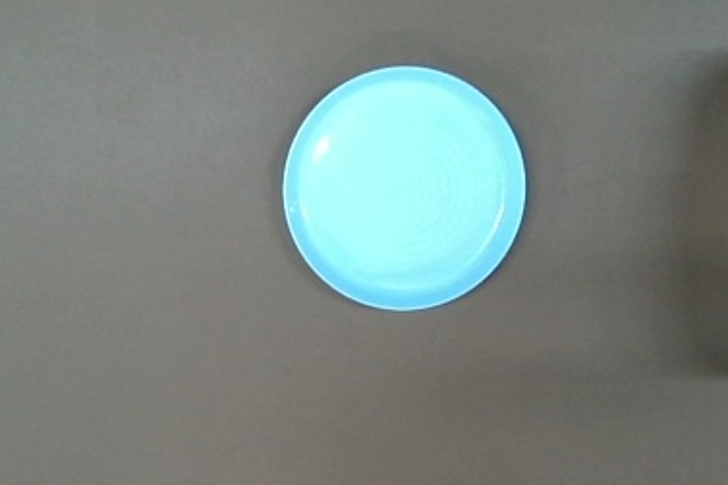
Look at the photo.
Give me the width of the light blue plate, please.
18.5 cm

Camera-to-light blue plate range?
58.3 cm

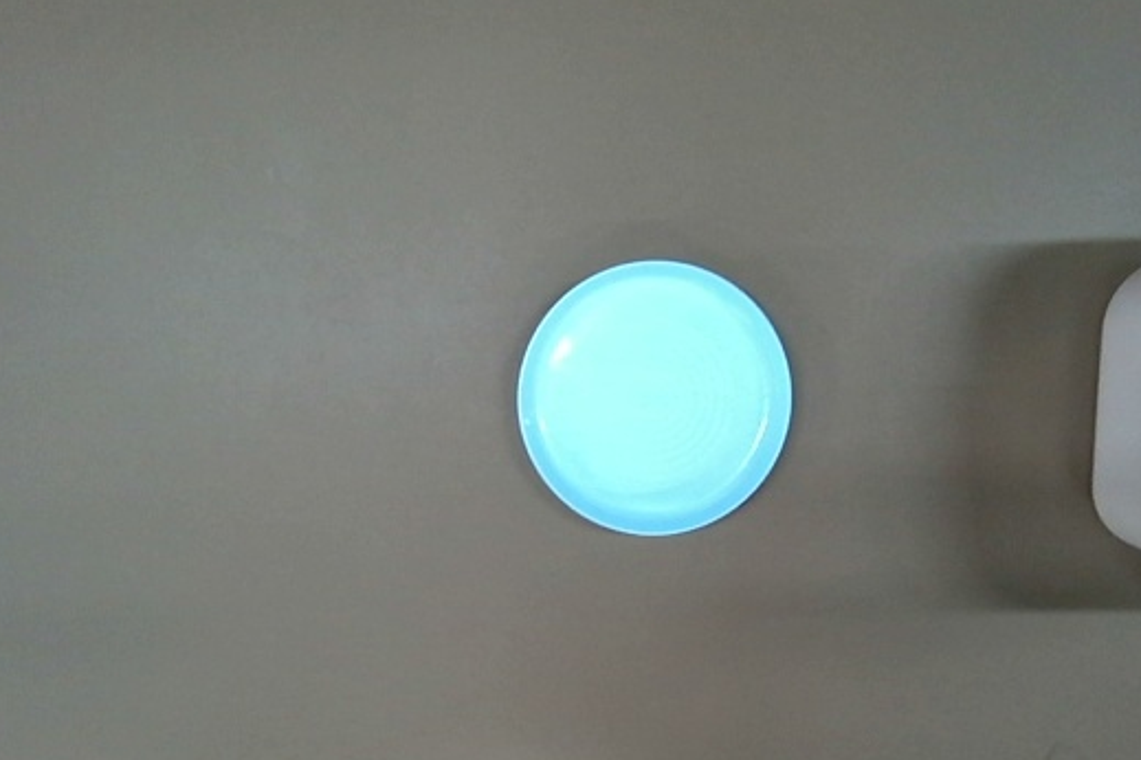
Camera-to-light blue plate range?
58.8 cm

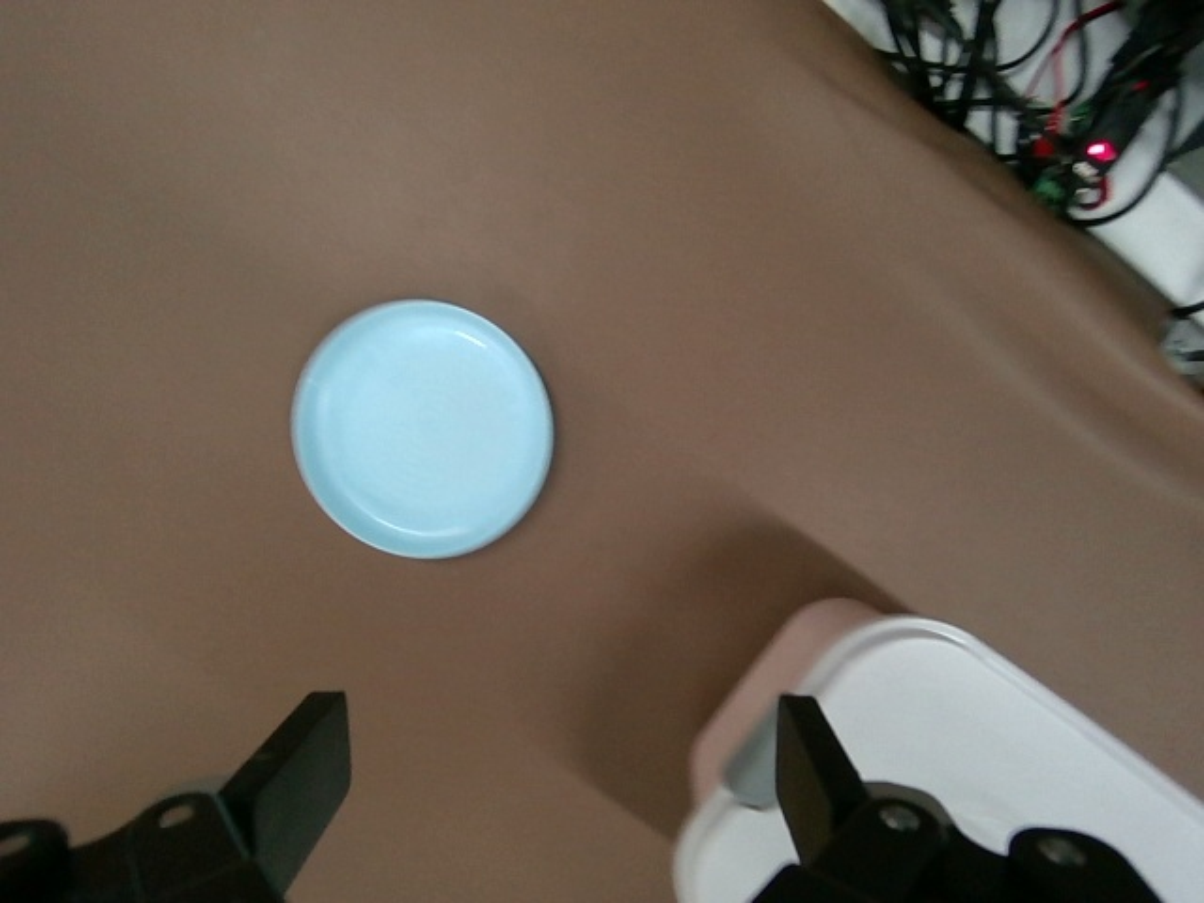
Camera-to-light blue plate range?
53.6 cm

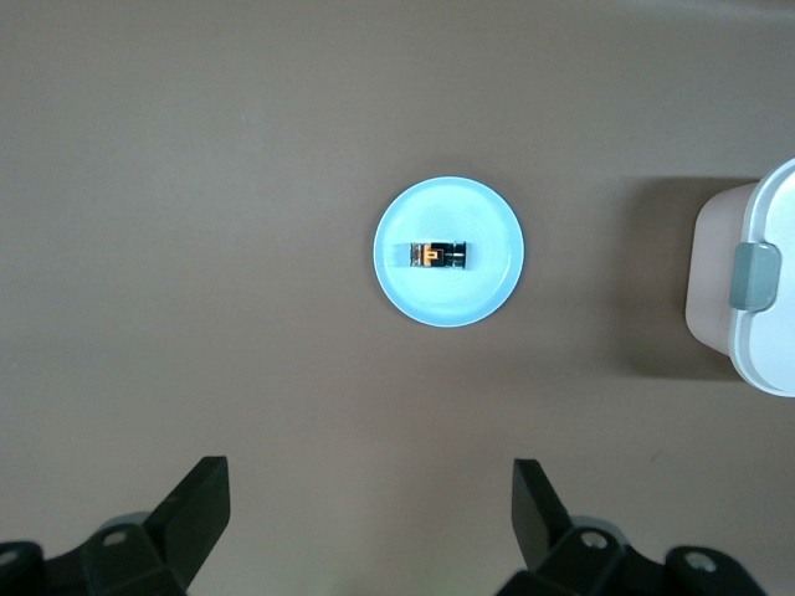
Camera-to-light blue plate range?
60.1 cm

